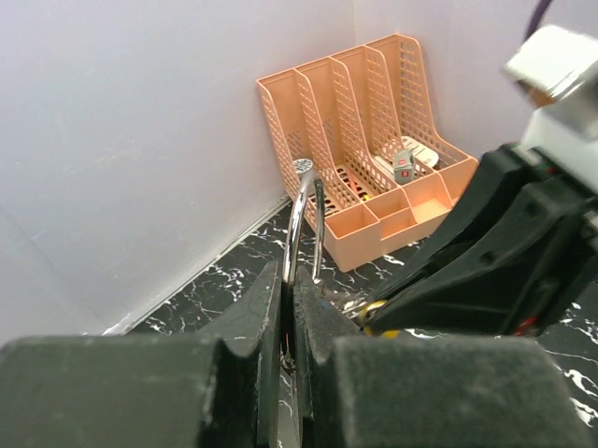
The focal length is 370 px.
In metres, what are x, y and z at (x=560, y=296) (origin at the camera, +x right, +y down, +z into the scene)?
(0.142, 0.037, 0.192)

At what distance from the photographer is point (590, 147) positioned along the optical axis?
16.4 centimetres

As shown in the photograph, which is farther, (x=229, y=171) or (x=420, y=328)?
(x=229, y=171)

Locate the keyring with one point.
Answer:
(301, 215)

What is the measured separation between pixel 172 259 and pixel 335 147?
45.2 cm

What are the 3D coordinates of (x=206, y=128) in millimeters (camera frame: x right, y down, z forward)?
(-164, -187, 695)

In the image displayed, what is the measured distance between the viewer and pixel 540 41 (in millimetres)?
162

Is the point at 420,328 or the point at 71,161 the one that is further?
the point at 71,161

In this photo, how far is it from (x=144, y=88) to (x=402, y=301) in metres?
0.558

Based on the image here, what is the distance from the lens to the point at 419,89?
2.589ft

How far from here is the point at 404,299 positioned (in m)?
0.216

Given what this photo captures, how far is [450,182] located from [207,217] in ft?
1.619

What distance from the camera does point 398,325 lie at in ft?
0.742

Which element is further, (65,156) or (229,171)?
(229,171)

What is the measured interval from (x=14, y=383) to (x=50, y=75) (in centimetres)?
60.9

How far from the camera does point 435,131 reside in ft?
2.589

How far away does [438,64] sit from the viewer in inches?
29.56

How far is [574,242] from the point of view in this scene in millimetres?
175
